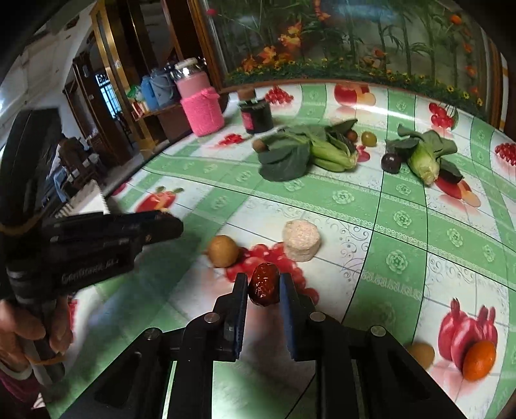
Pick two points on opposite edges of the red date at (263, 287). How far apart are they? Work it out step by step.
Physical span ≈ 2.8 cm
Endpoints: (263, 306), (265, 262)
Apparent span = sqrt((265 - 263)^2 + (306 - 262)^2) = 44 px
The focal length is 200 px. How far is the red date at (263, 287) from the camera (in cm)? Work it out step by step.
Distance = focal length * physical span / apparent span = 200 * 2.8 / 44 = 12.7 cm
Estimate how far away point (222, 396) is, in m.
0.10
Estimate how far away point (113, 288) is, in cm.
17.4
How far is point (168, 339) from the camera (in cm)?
6.7
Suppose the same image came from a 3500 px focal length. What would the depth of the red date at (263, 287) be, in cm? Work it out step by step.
Distance = focal length * physical span / apparent span = 3500 * 2.8 / 44 = 222.7 cm
